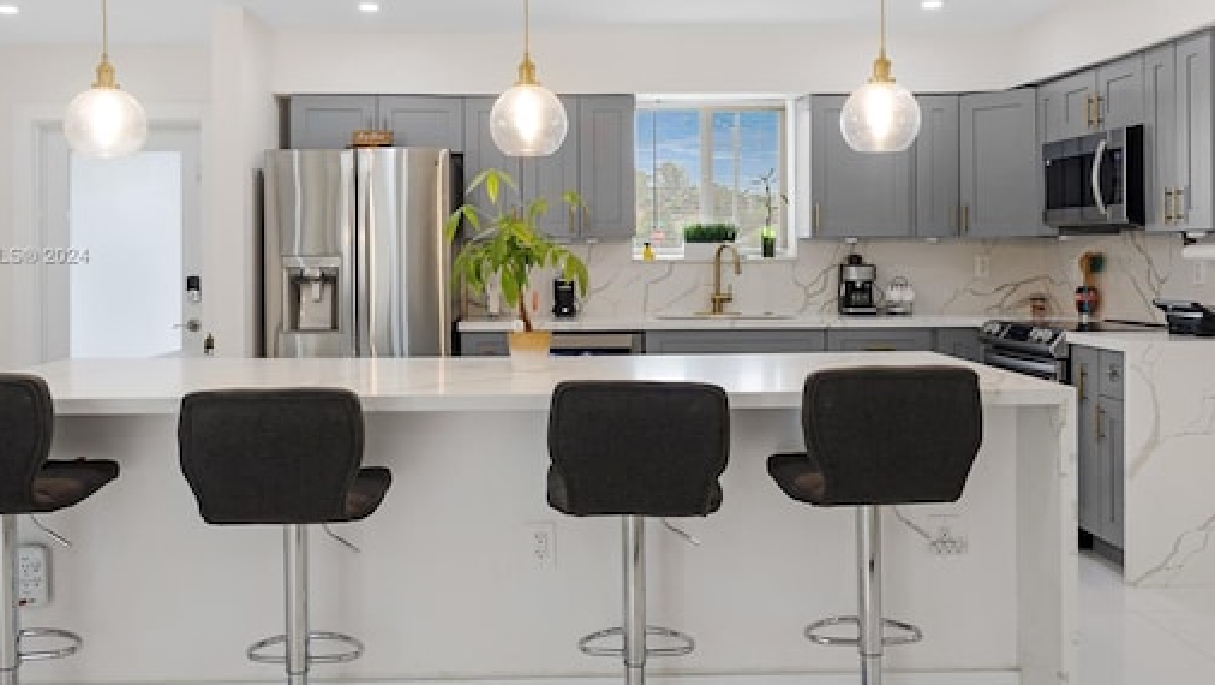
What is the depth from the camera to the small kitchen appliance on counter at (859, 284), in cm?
620.7
